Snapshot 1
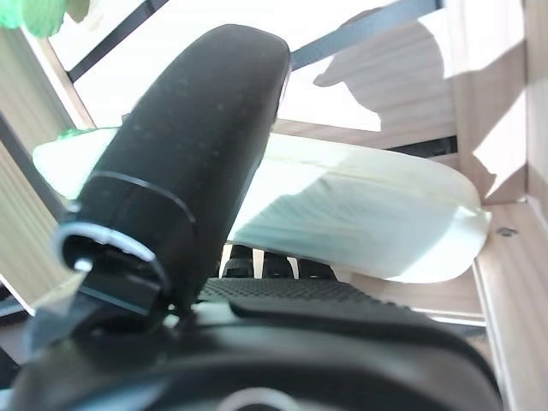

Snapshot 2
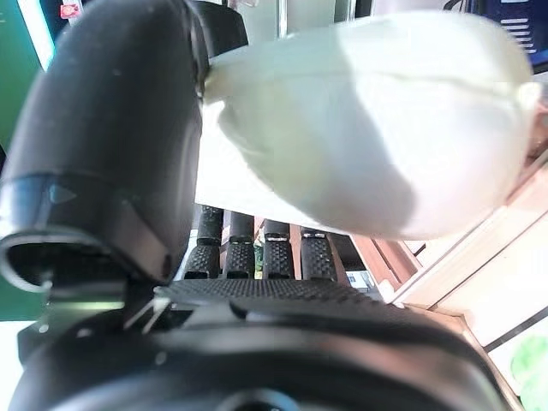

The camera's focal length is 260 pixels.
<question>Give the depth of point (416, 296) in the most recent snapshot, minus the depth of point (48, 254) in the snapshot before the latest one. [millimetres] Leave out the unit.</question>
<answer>184</answer>
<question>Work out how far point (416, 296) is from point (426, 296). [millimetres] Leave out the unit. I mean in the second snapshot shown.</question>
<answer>18</answer>
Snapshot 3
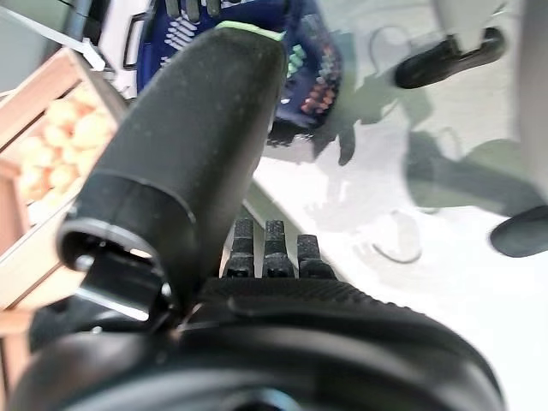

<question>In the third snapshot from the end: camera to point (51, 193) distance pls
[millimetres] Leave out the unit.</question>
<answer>187</answer>
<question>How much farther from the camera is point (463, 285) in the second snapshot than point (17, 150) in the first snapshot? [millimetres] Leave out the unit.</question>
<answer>198</answer>
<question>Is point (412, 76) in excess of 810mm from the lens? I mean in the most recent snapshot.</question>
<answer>No.</answer>
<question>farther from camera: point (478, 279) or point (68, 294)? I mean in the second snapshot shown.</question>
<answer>point (478, 279)</answer>
